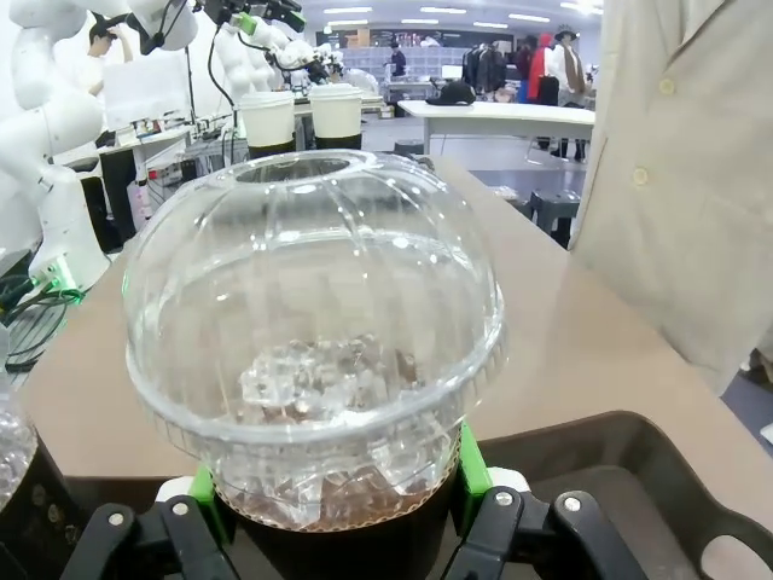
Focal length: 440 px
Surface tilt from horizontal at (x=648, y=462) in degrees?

57°

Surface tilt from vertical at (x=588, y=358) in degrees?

90°

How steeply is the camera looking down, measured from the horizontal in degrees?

29°

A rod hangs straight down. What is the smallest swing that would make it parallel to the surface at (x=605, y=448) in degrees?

31°

